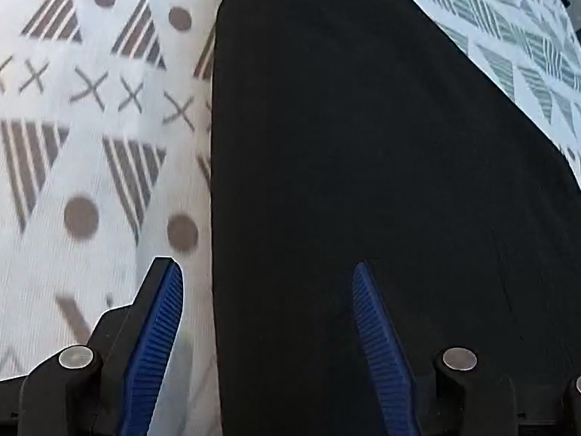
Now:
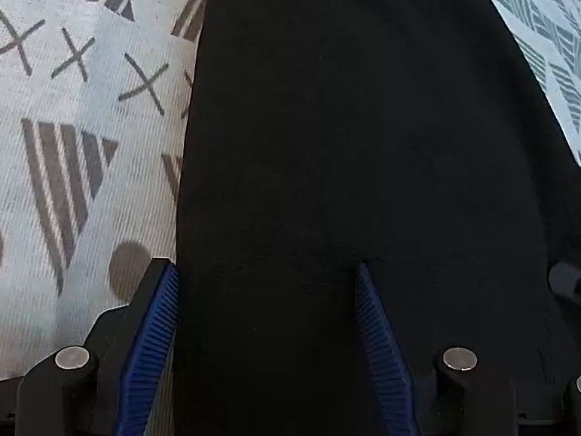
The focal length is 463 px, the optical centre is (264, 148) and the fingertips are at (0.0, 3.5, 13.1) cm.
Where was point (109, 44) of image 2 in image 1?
[153, 86]
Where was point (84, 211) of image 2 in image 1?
[148, 194]
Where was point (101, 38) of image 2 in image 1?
[146, 83]
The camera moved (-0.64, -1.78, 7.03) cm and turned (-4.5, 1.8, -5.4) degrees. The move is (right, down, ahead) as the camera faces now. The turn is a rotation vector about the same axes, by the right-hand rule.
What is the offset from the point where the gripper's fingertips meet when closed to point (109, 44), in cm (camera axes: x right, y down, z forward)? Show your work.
Match in image 1: (153, 86)
Lens distortion: too large to triangulate
Depth ≈ 14.1 cm
Right of the camera ≈ -5.0 cm
Down from the camera ≈ -3.4 cm
Offset = (right, down, depth) - fingertips = (-5.0, -3.4, 14.1) - (0.0, 3.5, 13.1) = (-5.0, -6.9, 1.0) cm
Between the fingers? no
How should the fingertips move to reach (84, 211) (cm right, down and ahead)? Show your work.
Match in image 1: (148, 194)
Lens distortion: small
Corrected for the turn = (148, 194) rotated by (4.5, -1.8, 5.4) degrees = (131, 146)
Shift in y = 146 - 211 = -65 px
Pixels from centre = 146 - 148 = -2 px
Depth = (focal length * move down - pixels from centre * move ahead) / shift = (463 * (-1.78) - (-2) * 7.03) / (-65) = (-824.14 - (-14.06)) / (-65) = -810.08 / (-65) = 12.5 cm
Right of the camera ≈ -5.2 cm
Down from the camera ≈ 1.8 cm
Offset = (right, down, depth) - fingertips = (-5.2, 1.8, 12.5) - (0.0, 3.5, 13.1) = (-5.2, -1.7, -0.6) cm
Between the fingers? no
